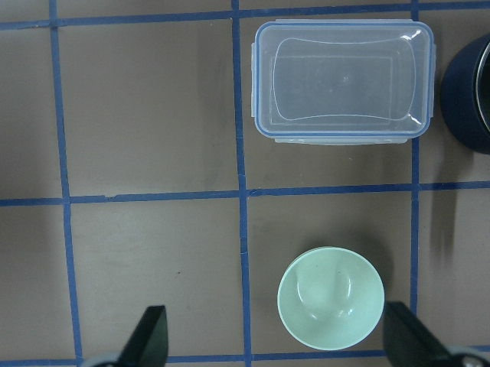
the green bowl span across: 5 inches.
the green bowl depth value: 20 inches.
